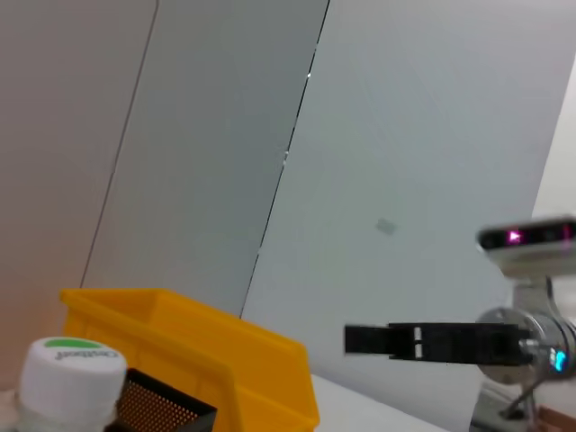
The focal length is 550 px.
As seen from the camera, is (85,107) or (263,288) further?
(263,288)

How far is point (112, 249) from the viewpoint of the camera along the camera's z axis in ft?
1.987

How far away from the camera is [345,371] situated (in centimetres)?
88.5

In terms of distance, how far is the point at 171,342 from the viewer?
430mm

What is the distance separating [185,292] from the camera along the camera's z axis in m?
0.764

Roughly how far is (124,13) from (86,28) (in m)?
0.052

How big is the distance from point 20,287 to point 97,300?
70 mm

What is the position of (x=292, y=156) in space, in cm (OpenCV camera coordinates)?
(1.7, -10.9, 94.8)

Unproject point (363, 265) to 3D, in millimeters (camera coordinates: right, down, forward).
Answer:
(132, 77, 891)

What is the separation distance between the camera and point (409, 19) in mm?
904

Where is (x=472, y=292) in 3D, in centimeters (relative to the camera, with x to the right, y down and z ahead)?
(28.8, 11.3, 83.6)

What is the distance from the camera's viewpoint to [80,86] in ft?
1.682

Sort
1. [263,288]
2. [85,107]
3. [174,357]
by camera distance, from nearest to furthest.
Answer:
1. [174,357]
2. [85,107]
3. [263,288]

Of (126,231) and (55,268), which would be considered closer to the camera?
(55,268)

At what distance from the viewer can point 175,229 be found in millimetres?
703

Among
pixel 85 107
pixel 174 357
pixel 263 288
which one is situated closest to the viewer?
pixel 174 357

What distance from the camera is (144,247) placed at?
2.147 feet

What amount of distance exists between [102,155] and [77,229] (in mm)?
78

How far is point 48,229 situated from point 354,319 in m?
0.522

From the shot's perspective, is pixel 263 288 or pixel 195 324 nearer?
pixel 195 324

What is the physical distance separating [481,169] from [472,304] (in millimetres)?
207

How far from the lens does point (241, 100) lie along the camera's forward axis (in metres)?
0.775

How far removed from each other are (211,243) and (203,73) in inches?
9.64
